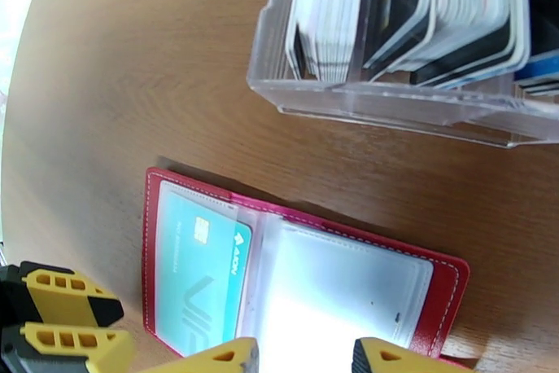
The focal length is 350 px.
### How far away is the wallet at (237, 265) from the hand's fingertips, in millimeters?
Looks like 67 mm.

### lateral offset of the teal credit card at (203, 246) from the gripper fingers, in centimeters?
5.6 cm to the left, approximately.

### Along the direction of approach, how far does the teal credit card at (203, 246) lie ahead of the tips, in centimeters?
6.1 cm or so.

